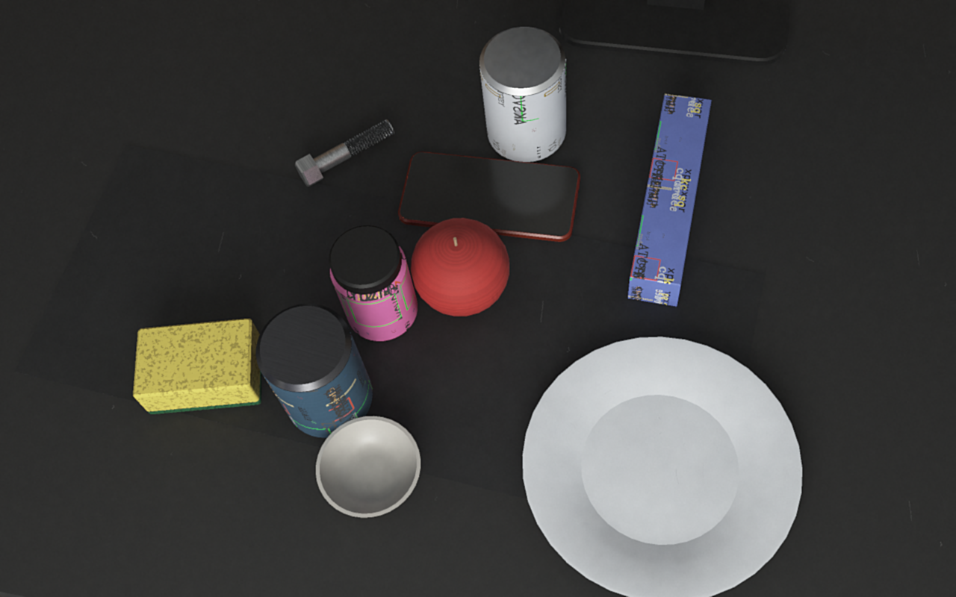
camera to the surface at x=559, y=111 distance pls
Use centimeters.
Approx. 100.5 cm
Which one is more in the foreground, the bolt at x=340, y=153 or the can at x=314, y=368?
The can
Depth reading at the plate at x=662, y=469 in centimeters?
Approx. 90.6 cm
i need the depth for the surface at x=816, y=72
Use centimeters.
Approx. 107.4 cm
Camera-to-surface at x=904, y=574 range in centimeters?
Approx. 86.0 cm
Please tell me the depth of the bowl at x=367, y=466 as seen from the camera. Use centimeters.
Approx. 92.5 cm
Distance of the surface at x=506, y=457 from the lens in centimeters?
Approx. 92.4 cm
